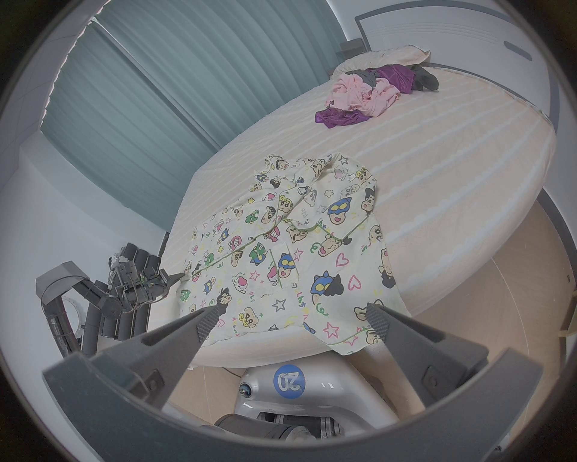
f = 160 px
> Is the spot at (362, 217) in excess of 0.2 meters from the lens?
yes
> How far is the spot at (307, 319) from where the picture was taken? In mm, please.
about 222 millimeters
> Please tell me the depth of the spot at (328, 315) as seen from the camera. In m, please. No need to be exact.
about 0.21 meters
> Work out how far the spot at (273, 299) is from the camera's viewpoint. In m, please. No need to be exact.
about 0.27 meters
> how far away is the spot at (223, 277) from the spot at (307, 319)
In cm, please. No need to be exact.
about 25 centimeters
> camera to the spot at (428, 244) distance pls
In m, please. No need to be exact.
about 0.19 meters
